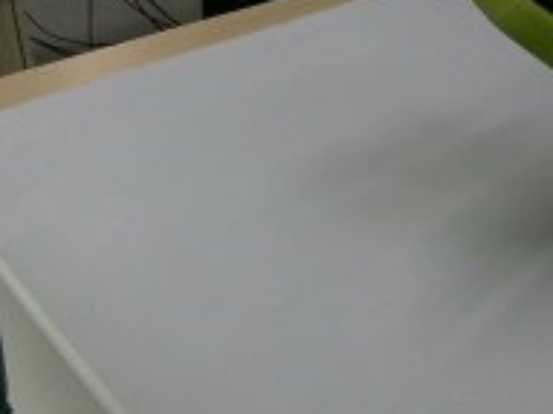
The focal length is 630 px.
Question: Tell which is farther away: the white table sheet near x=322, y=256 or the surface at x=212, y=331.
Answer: white table sheet near x=322, y=256

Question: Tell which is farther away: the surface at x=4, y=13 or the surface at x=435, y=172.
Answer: surface at x=4, y=13

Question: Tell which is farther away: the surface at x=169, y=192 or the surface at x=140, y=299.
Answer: surface at x=169, y=192

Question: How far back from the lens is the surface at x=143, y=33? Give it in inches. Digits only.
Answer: 87.4

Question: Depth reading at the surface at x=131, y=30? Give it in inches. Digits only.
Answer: 86.3

